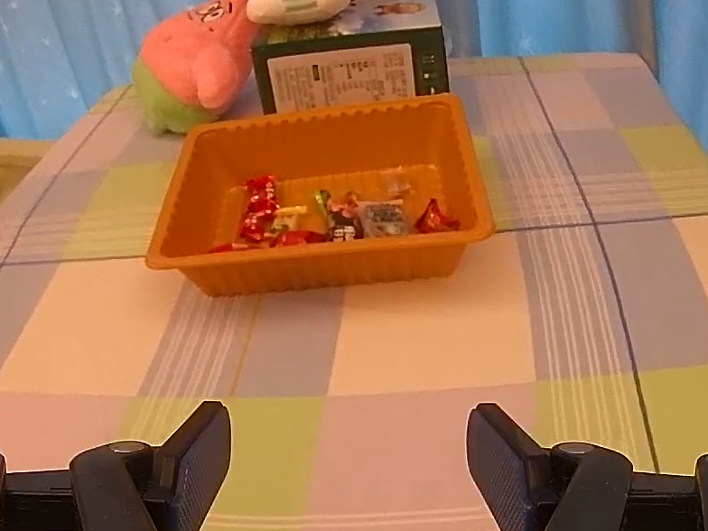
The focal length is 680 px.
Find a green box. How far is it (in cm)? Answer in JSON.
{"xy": [383, 48], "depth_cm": 66.7}
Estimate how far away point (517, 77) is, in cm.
82.8
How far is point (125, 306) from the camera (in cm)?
56.7
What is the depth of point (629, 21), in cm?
83.2
